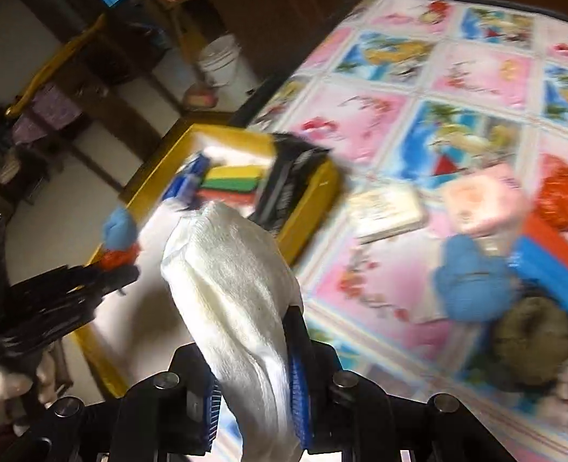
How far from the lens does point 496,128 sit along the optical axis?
1.041ft

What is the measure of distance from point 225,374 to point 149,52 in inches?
153.63

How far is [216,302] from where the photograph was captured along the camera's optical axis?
0.330 ft

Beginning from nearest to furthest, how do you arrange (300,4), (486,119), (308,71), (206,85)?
(486,119)
(308,71)
(300,4)
(206,85)

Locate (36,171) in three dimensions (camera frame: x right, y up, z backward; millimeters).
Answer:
(-2950, 742, -3205)

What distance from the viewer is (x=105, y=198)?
225.1 centimetres

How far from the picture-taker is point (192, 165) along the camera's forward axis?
434 millimetres

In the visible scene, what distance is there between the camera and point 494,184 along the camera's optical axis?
0.861ft

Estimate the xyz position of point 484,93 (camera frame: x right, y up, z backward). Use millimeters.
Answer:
(258, 172, -347)

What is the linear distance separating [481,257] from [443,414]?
0.173m

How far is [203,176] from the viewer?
0.433m

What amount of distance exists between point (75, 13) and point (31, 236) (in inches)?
104.52

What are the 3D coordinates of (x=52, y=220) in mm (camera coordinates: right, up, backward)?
(-2163, 103, -2611)

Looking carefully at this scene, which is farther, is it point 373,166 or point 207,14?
point 207,14

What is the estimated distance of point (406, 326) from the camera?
0.871 feet

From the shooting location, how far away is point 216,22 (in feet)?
6.116

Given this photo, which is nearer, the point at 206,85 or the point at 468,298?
the point at 468,298

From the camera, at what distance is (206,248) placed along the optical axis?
107 mm

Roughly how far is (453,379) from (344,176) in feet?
0.792

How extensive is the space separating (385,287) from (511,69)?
355mm

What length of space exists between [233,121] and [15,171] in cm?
383.0

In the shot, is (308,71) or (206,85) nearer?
(308,71)

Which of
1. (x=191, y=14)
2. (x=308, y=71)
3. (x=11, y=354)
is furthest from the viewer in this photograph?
(x=191, y=14)
